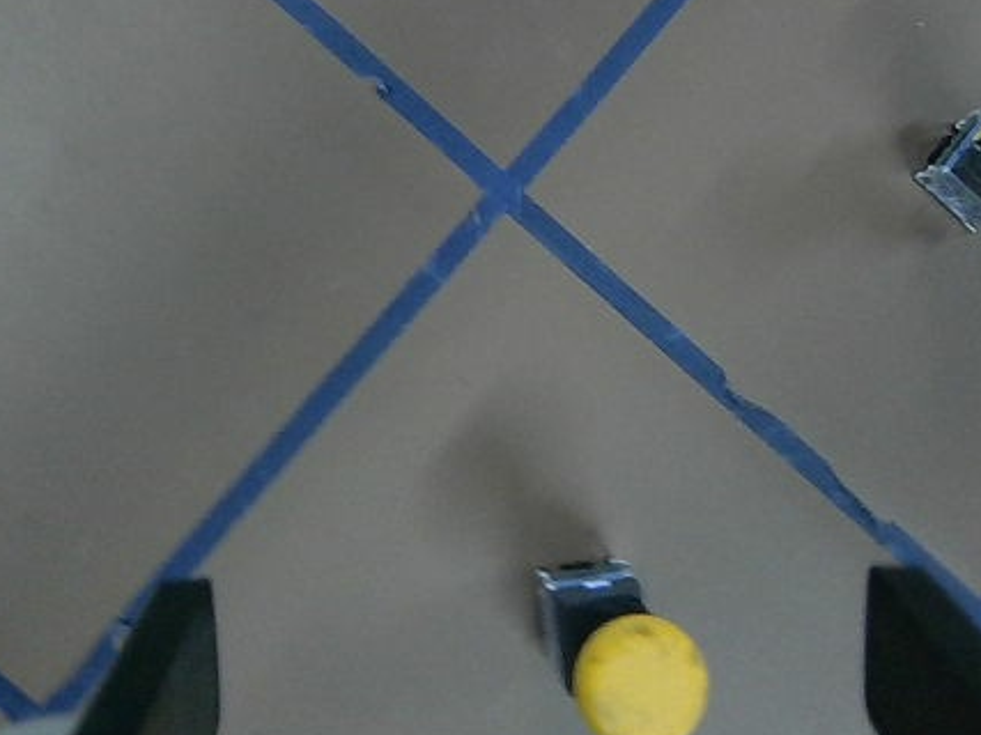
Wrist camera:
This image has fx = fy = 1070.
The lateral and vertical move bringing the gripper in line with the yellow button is 40 millimeters right and 90 millimeters down.
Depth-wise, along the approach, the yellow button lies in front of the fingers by 132 millimeters.
